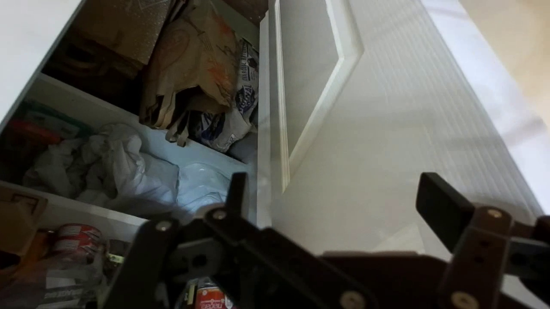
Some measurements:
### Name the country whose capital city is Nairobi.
Nairobi is the capital of Kenya.

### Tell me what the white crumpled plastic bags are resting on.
The middle cabinet shelf.

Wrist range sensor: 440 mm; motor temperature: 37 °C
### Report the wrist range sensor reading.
The wrist range sensor reads 440 mm.

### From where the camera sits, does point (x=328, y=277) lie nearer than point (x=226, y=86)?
yep

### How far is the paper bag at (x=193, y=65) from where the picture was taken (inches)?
33.2

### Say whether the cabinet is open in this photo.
Yes, it is open.

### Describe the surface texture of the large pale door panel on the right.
It has fine parallel lines running along it.

